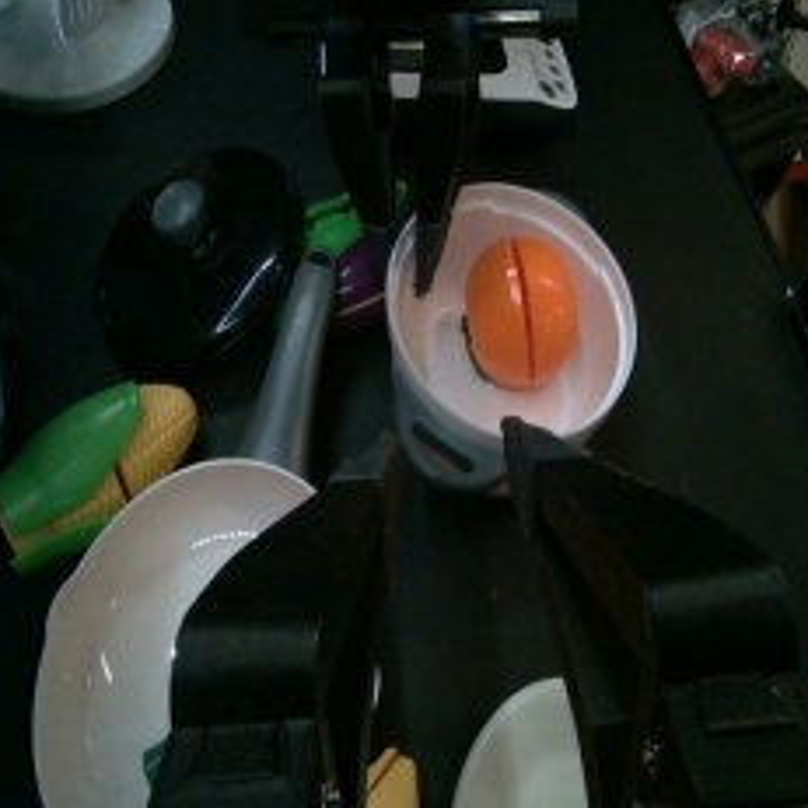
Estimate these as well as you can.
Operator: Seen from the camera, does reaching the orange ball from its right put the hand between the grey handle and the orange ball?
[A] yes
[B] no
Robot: [B]
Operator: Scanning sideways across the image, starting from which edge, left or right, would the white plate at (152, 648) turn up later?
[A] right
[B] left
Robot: [A]
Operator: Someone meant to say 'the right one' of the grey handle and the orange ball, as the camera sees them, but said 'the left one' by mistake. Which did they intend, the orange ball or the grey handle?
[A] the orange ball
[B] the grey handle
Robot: [A]
